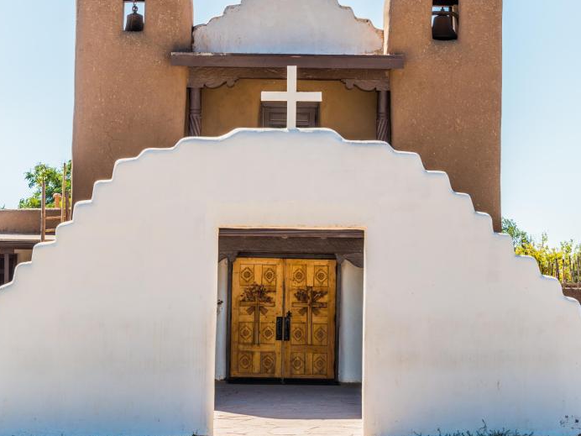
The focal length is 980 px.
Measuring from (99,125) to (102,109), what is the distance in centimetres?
26

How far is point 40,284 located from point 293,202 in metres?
3.05

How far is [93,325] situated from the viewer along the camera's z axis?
11.2 m

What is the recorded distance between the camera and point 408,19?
1599 cm

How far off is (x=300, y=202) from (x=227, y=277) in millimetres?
5860

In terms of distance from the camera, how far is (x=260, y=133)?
11379mm

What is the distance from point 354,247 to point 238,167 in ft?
15.9

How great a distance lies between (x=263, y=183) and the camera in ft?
37.2

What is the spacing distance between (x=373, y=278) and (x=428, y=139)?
16.9 feet

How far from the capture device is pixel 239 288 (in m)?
17.0

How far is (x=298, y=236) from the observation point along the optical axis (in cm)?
1164

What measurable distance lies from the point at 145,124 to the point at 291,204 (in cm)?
523

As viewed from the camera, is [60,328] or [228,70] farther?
[228,70]

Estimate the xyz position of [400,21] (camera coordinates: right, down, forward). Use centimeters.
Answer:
(180, -323, 1597)

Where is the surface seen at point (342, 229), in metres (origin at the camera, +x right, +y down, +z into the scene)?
(0.62, 0.14, 11.53)

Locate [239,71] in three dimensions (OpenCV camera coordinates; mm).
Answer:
(-834, -2398, 15975)

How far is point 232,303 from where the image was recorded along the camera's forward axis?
16.9 meters

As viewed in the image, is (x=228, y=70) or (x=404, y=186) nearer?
(x=404, y=186)

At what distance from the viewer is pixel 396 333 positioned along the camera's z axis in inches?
444

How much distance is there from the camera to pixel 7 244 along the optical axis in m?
18.7

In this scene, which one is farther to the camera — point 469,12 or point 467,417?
point 469,12
